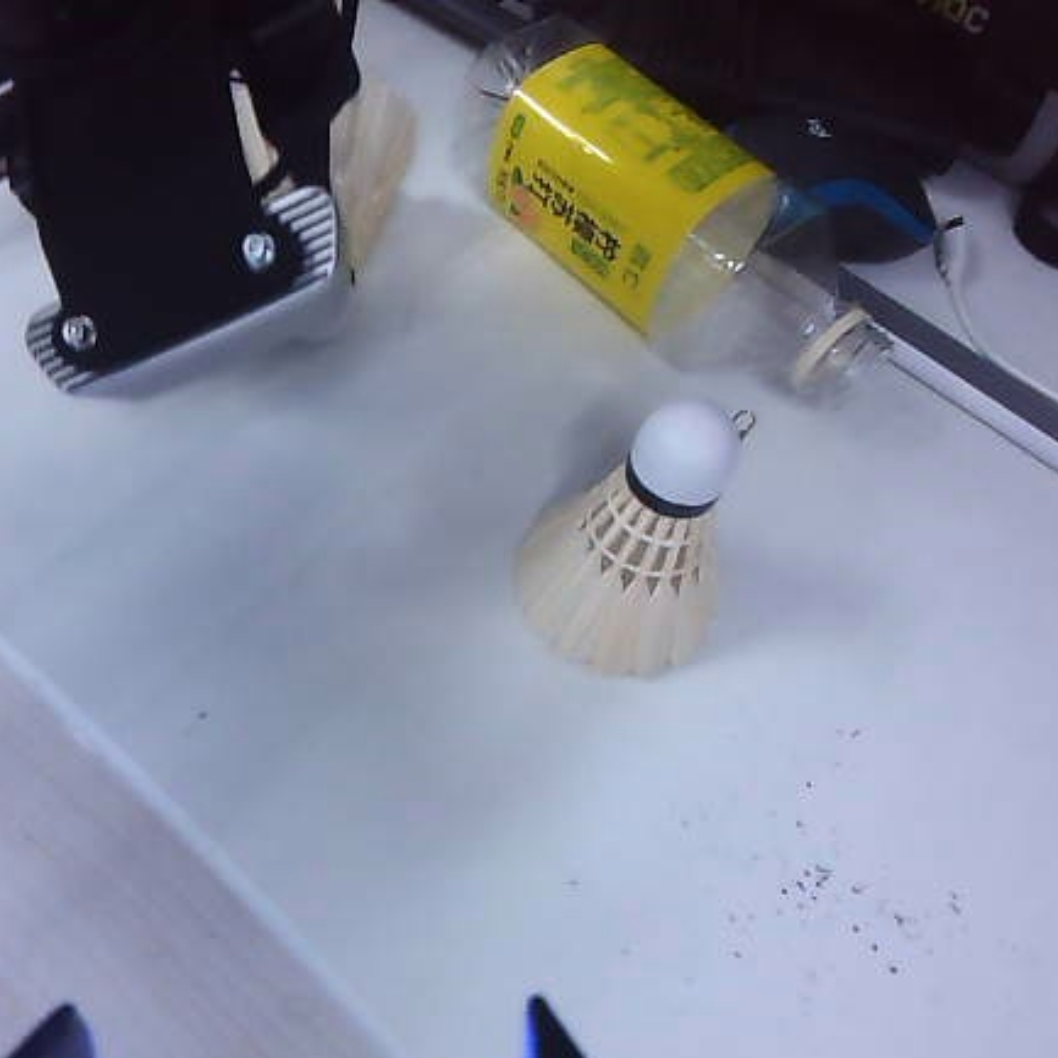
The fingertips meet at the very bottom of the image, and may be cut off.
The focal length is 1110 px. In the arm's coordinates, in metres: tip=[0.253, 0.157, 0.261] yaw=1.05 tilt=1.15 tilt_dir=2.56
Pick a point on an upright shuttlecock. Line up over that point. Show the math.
Upright shuttlecock: at (626, 570)
Where the gripper would land: below the picture
Gap right in the picture ≈ 0.082 m
Gap up in the picture ≈ 0.156 m
Picture right, in the arm's axes = (cos(yaw), sin(yaw)) = (cos(1.05), sin(1.05)) = (0.498, 0.867)
Picture up, in the arm's axes = (-sin(yaw), cos(yaw)) = (-0.867, 0.498)
Move = gap right × picture right + gap up × picture up = 0.082 × (0.498, 0.867) + 0.156 × (-0.867, 0.498) = (-0.094, 0.149) m
Target = tip + move = (0.253, 0.157) + (-0.094, 0.149) = (0.159, 0.306) m
Distance to move = √((-0.094)² + 0.149²) = 0.176 m
Lined up to begin with (within 0.02 m)? 0.176 ≥ 0.02, so no
